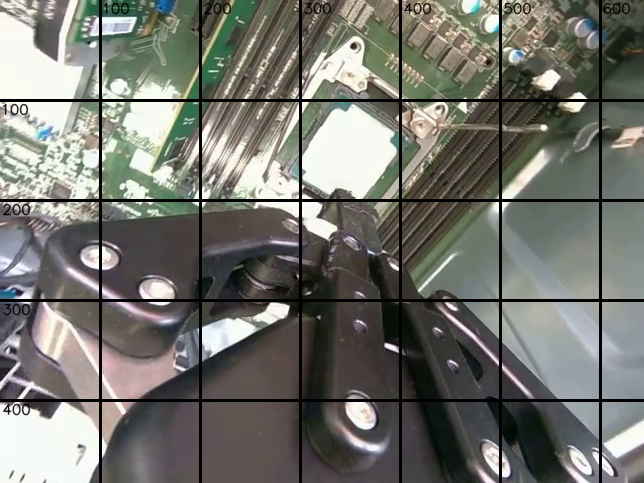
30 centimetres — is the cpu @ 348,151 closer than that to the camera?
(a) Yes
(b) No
a
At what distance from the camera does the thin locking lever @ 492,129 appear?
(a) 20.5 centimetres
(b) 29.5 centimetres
a
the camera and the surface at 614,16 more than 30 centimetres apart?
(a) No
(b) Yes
a
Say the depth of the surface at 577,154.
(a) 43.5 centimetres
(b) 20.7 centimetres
b
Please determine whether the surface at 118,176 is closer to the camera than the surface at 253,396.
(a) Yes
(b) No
b
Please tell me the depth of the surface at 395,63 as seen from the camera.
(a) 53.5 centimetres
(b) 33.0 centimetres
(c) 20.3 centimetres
c
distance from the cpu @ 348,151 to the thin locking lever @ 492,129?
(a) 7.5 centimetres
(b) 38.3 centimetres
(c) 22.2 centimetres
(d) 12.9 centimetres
a
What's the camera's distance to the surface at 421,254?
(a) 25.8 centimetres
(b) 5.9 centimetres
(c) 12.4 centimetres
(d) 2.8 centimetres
a
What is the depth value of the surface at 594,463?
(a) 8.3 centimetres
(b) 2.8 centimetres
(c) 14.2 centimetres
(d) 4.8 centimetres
a
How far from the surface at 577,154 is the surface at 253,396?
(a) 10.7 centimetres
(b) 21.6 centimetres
b
